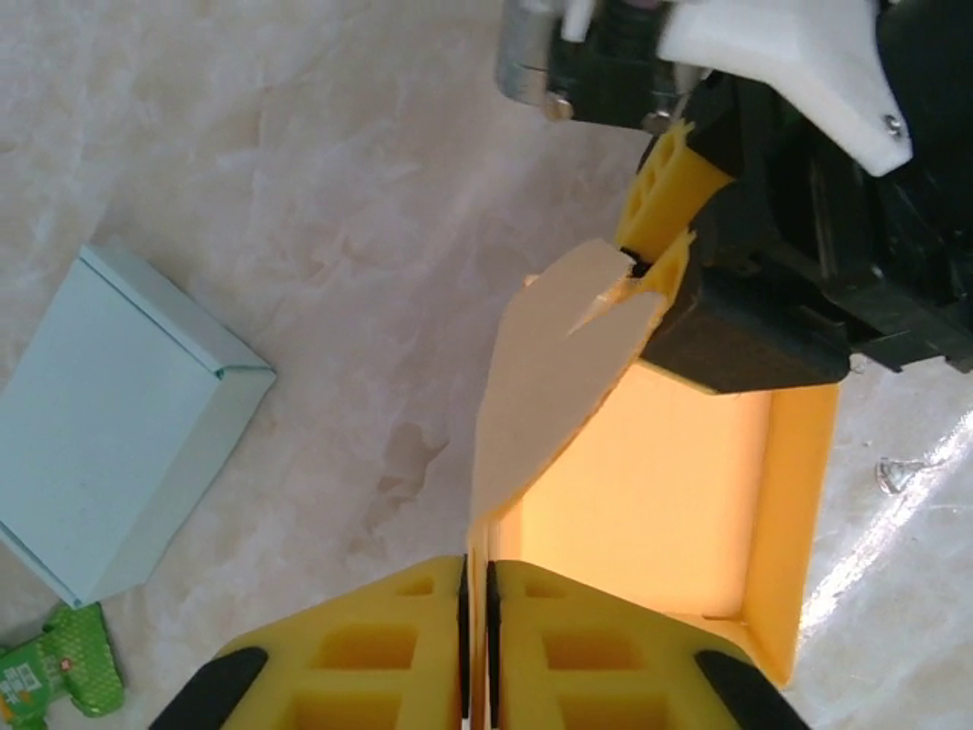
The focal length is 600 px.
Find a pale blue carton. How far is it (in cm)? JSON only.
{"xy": [123, 434], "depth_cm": 28.7}
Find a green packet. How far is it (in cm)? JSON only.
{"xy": [53, 686], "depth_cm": 33.0}
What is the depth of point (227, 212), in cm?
31.9
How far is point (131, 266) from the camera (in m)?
0.306
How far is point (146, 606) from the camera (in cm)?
33.7
